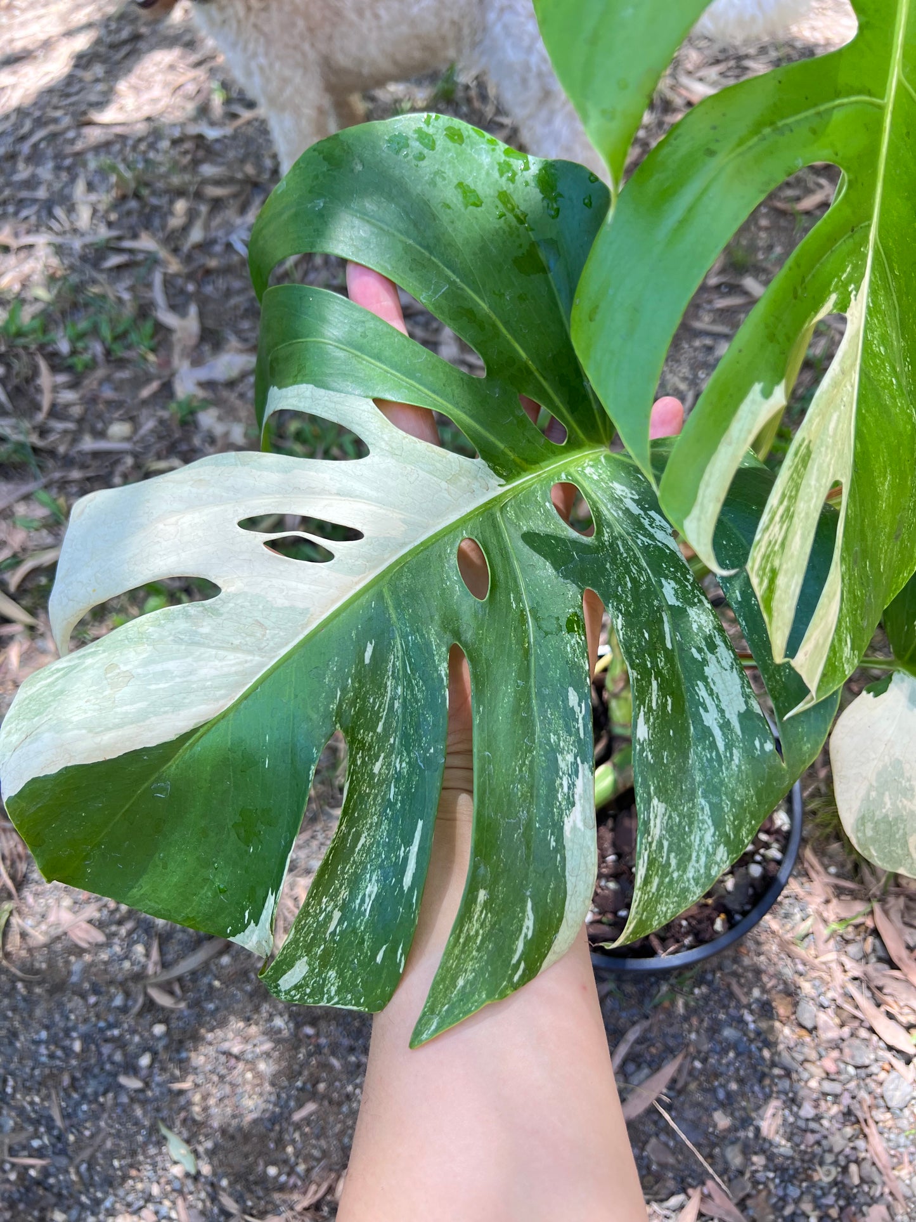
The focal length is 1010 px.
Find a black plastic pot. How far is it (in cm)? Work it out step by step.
Location: (731, 936)
Edge pixels: (599, 973), (799, 846)
Span in the image = √((799 − 599)² + (973 − 846)²) = 237 px
Physical span ≈ 11.0 cm
Distance = focal length × physical span ÷ span in the image = 1010 × 11.0 ÷ 237 = 46.9 cm
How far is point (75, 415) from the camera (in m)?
0.654
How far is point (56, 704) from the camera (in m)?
0.292
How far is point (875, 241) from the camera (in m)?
0.265
